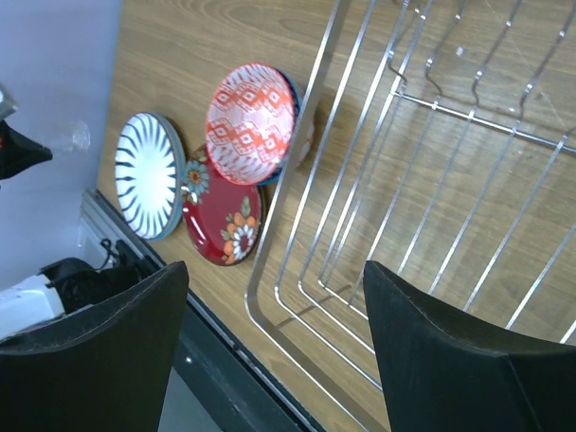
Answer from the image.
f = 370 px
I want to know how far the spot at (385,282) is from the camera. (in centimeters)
11.8
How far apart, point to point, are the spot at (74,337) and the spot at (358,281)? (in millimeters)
324
